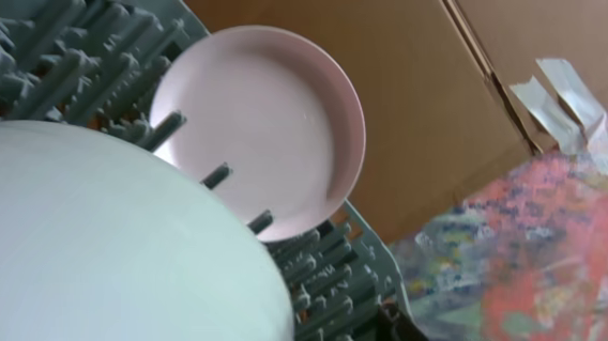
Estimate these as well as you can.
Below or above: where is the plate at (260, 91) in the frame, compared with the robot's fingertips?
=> The plate at (260, 91) appears above the robot's fingertips in the frame.
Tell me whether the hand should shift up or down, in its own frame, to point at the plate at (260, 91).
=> The gripper should go up.
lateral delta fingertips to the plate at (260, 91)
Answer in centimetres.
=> Close to 5.6 cm left.
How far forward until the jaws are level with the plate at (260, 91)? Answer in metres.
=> Around 0.229 m forward.
